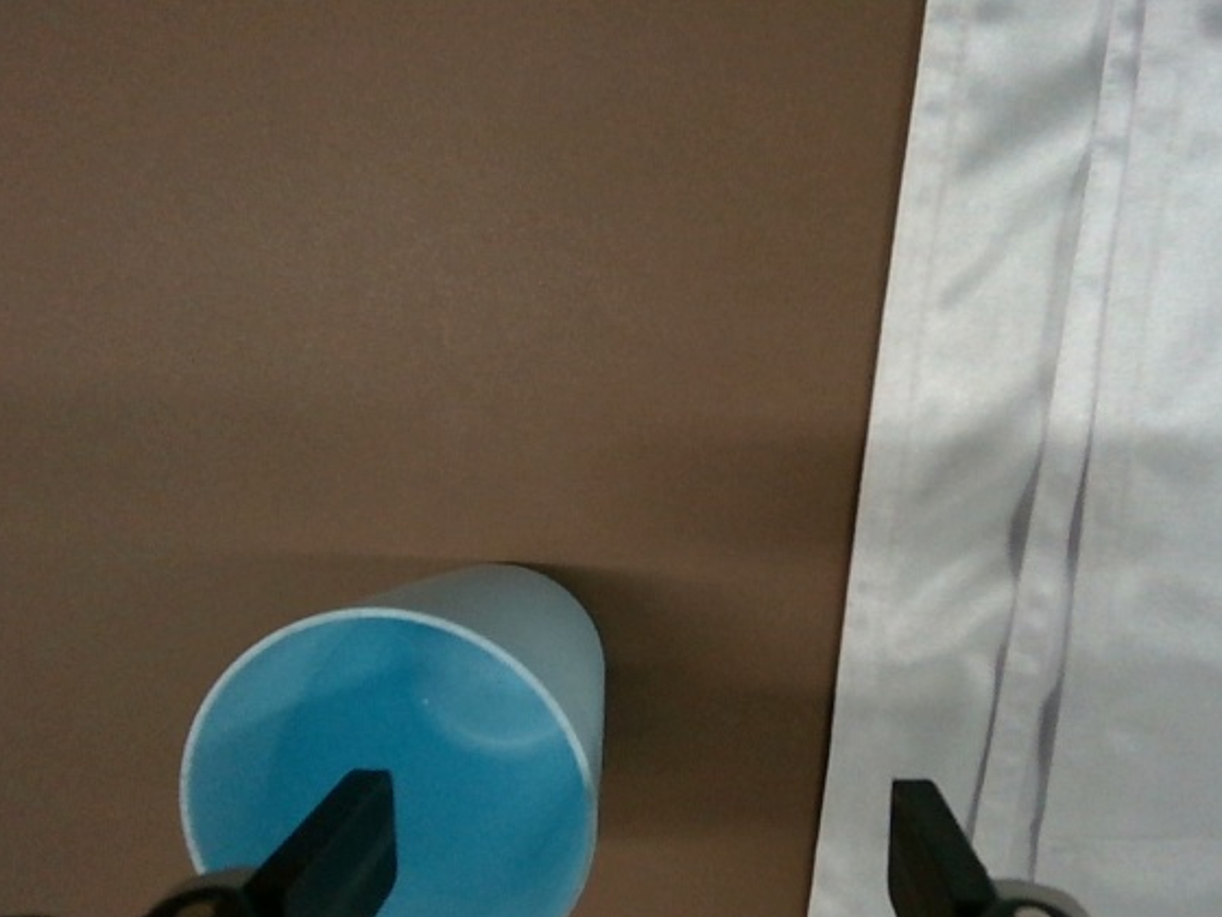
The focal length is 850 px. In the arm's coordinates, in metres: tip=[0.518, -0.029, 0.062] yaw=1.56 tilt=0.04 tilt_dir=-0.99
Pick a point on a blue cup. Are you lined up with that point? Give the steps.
Blue cup: at (459, 682)
Going straight down, the gripper lands at: (666, 696)
Gap right in the picture ~ -0.057 m
Gap up in the picture ~ 0.004 m
Picture right, in the arm's axes = (cos(yaw), sin(yaw)) = (cos(1.56), sin(1.56)) = (0.011, 1.000)
Picture up, in the arm's axes = (-sin(yaw), cos(yaw)) = (-1.000, 0.011)
Move = gap right * picture right + gap up * picture up = -0.057 * (0.011, 1.000) + 0.004 * (-1.000, 0.011) = (-0.005, -0.057) m
Target = tip + move = (0.518, -0.029) + (-0.005, -0.057) = (0.513, -0.086) m
Length of the move = sqrt((-0.005)**2 + (-0.057)**2) = 0.057 m
Lined up (within 0.02 m)? 0.057 >= 0.02, so no
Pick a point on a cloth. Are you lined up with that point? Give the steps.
Cloth: at (1118, 605)
Going straight down, the gripper lands at: (666, 696)
Gap right in the picture ~ 0.121 m
Gap up in the picture ~ 0.025 m
Picture right, in the arm's axes = (cos(yaw), sin(yaw)) = (cos(1.56), sin(1.56)) = (0.011, 1.000)
Picture up, in the arm's axes = (-sin(yaw), cos(yaw)) = (-1.000, 0.011)
Move = gap right * picture right + gap up * picture up = 0.121 * (0.011, 1.000) + 0.025 * (-1.000, 0.011) = (-0.024, 0.121) m
Target = tip + move = (0.518, -0.029) + (-0.024, 0.121) = (0.494, 0.092) m
Length of the move = sqrt((-0.024)**2 + 0.121**2) = 0.123 m
Lined up (within 0.02 m)? 0.123 >= 0.02, so no
